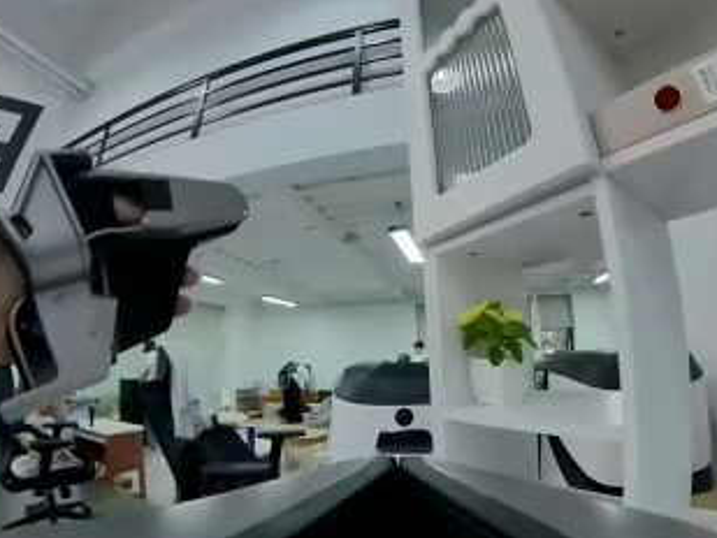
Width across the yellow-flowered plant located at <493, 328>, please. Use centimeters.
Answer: About 10 centimeters
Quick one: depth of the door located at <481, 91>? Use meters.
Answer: About 0.44 meters
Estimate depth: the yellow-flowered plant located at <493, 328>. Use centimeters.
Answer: About 49 centimeters
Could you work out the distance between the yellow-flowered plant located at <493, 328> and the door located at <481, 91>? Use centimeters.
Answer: About 33 centimeters
